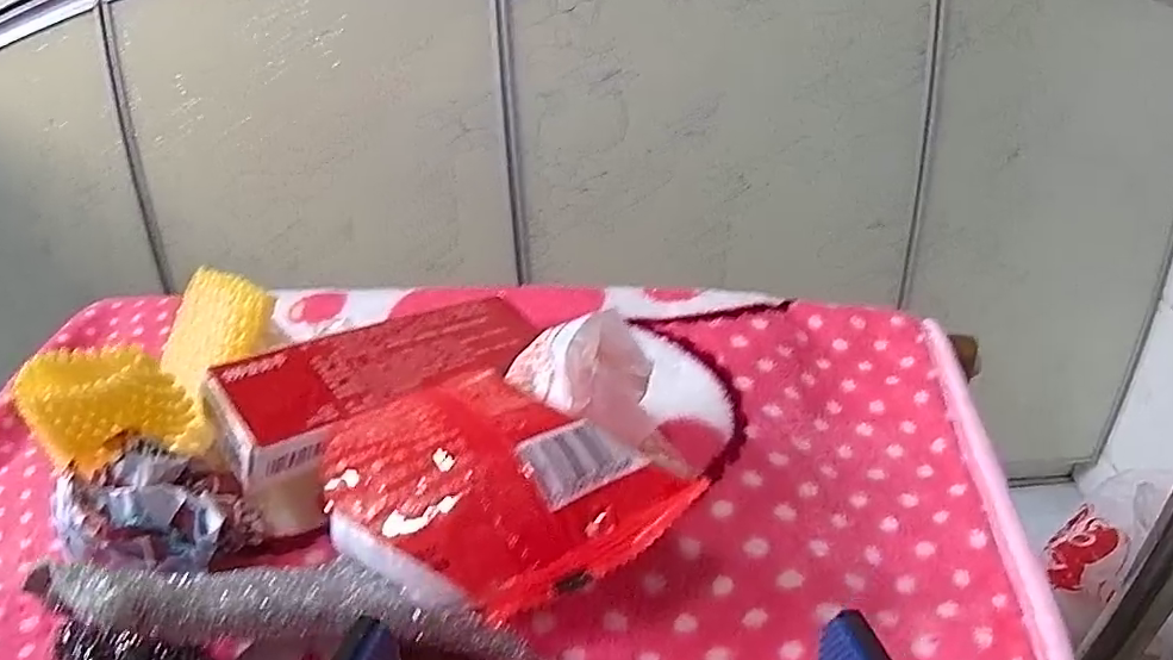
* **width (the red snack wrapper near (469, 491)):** 5.6 centimetres
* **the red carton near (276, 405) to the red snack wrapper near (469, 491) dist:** 8.6 centimetres
